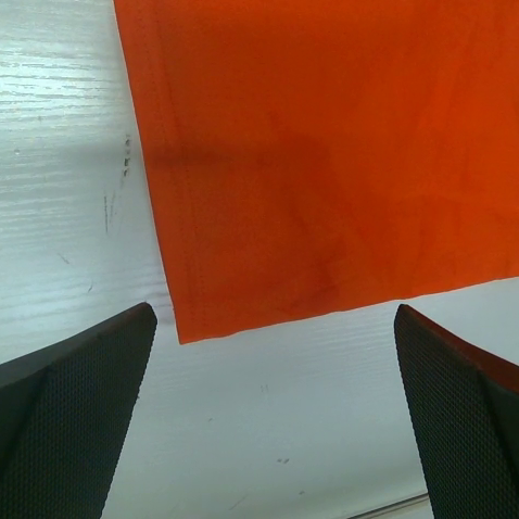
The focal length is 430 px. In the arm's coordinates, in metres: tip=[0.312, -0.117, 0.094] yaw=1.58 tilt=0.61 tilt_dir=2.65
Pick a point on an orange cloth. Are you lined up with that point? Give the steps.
Orange cloth: pixel (352, 152)
Going straight down, the gripper lands at: (228, 243)
Error right in the image ≈ 0.067 m
Error up in the image ≈ 0.044 m
Image right, in the arm's axes = (cos(yaw), sin(yaw)) = (cos(1.58), sin(1.58)) = (-0.009, 1.000)
Image up, in the arm's axes = (-sin(yaw), cos(yaw)) = (-1.000, -0.009)
Move = error right × image right + error up × image up = 0.067 × (-0.009, 1.000) + 0.044 × (-1.000, -0.009) = (-0.045, 0.067) m
Goal = tip + move = (0.312, -0.117) + (-0.045, 0.067) = (0.267, -0.050) m
Distance to move = √((-0.045)² + 0.067²) = 0.081 m
Lined up (within 0.02 m)? 0.081 ≥ 0.02, so no
